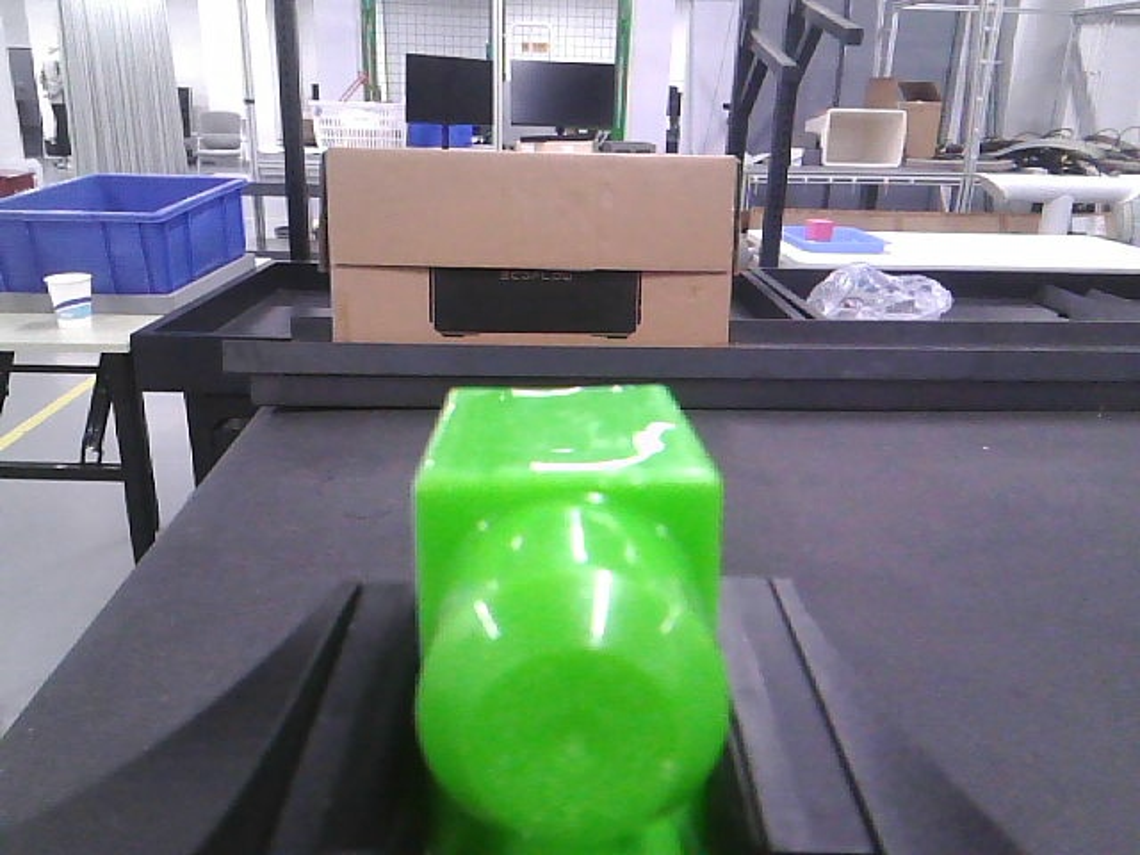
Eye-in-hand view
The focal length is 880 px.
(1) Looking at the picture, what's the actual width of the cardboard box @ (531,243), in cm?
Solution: 20.4 centimetres.
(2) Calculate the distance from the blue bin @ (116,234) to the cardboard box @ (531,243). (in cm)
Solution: 79.5 centimetres.
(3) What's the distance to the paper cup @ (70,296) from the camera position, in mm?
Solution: 1342 millimetres.
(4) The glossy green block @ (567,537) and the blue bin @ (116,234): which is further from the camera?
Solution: The blue bin.
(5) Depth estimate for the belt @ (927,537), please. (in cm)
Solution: 73.5 centimetres.
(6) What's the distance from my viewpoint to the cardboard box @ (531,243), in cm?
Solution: 95.4 centimetres.
